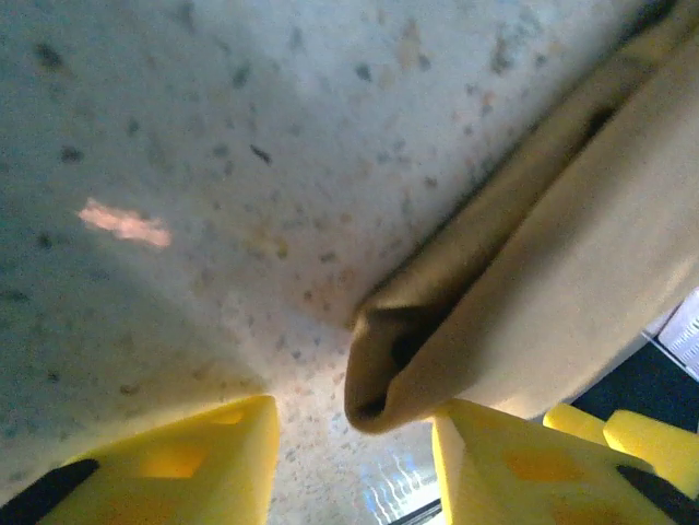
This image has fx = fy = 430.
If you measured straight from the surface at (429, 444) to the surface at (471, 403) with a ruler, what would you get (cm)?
~16.0 cm

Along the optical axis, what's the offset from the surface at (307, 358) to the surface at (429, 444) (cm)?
~13.8 cm

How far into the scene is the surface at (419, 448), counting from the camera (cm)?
~22.3 cm

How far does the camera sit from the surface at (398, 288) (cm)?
~8.2 cm

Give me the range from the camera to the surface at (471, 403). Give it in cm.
~8.4 cm

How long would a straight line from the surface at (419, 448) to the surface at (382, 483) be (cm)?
~3.7 cm

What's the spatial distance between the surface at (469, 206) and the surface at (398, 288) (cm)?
~2.0 cm

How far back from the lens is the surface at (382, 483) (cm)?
~23.9 cm

